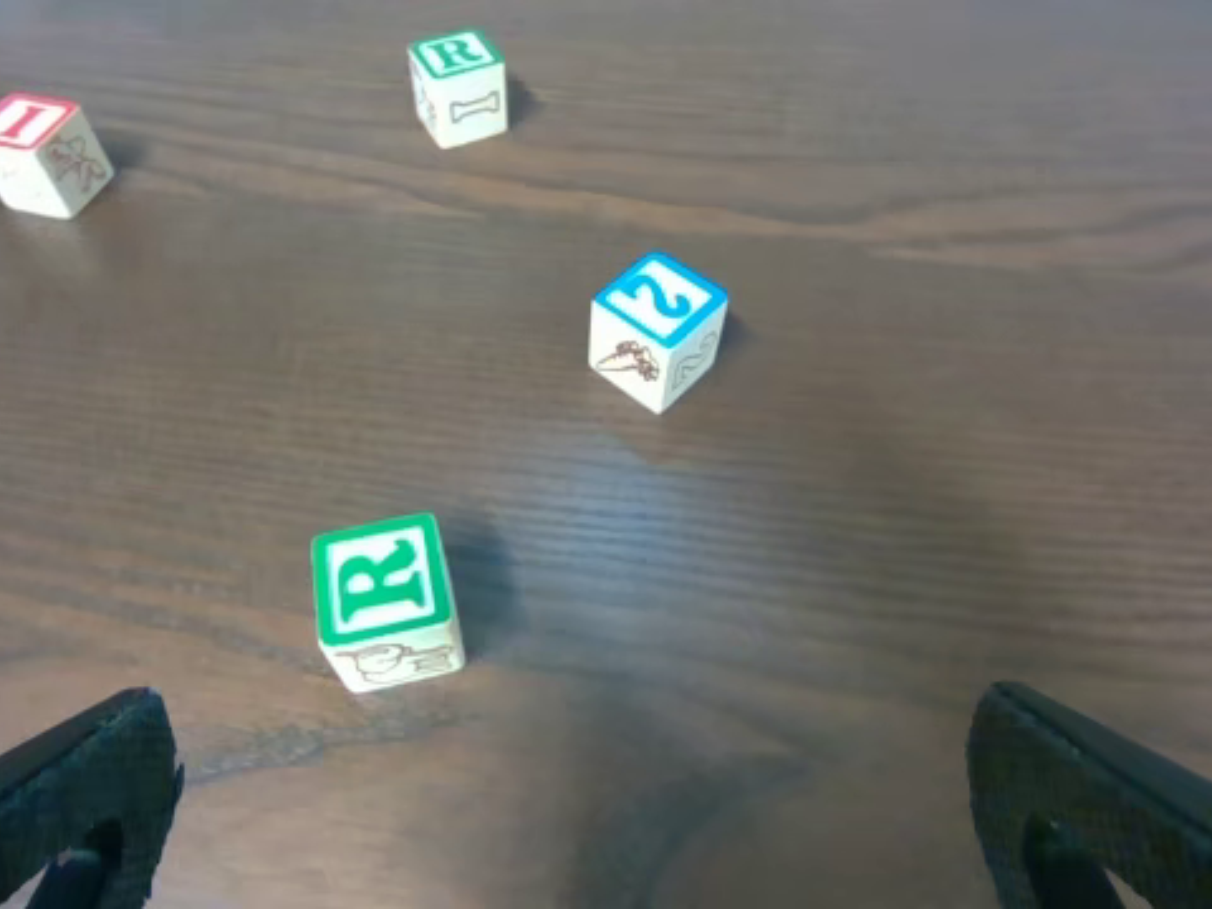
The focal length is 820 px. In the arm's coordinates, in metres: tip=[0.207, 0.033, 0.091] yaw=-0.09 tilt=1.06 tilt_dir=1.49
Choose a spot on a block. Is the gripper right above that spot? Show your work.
Block: at (382, 592)
Where the gripper would land: (564, 890)
Offset right in the picture ≈ -0.041 m
Offset up in the picture ≈ 0.056 m
Picture right, in the arm's axes = (cos(yaw), sin(yaw)) = (cos(-0.09), sin(-0.09)) = (0.996, -0.090)
Picture up, in the arm's axes = (-sin(yaw), cos(yaw)) = (0.090, 0.996)
Move = offset right × picture right + offset up × picture up = -0.041 × (0.996, -0.090) + 0.056 × (0.090, 0.996) = (-0.036, 0.059) m
Goal = tip + move = (0.207, 0.033) + (-0.036, 0.059) = (0.171, 0.092) m
Distance to move = √((-0.036)² + 0.059²) = 0.069 m
Lined up (within 0.02 m)? 0.069 ≥ 0.02, so no
